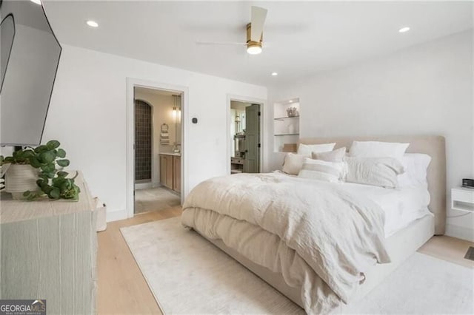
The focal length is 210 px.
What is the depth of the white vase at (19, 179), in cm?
93.4
